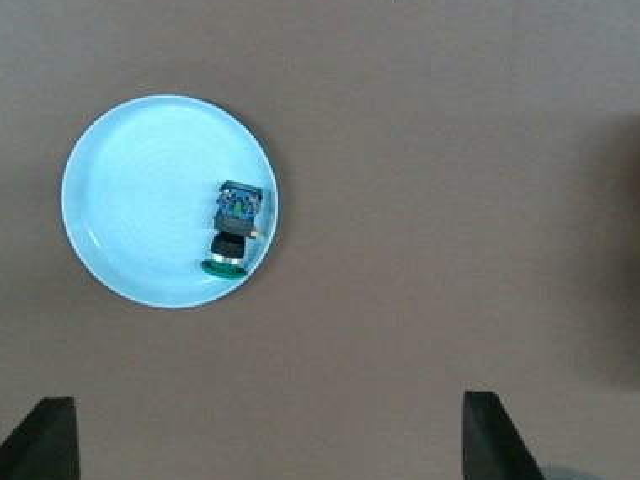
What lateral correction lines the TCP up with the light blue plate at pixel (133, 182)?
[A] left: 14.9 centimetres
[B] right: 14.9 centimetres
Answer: [A]
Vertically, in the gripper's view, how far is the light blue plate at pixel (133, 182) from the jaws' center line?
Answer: Up: 0.6 centimetres.
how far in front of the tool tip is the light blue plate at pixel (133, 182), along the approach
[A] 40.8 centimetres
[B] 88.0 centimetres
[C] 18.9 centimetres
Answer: [A]
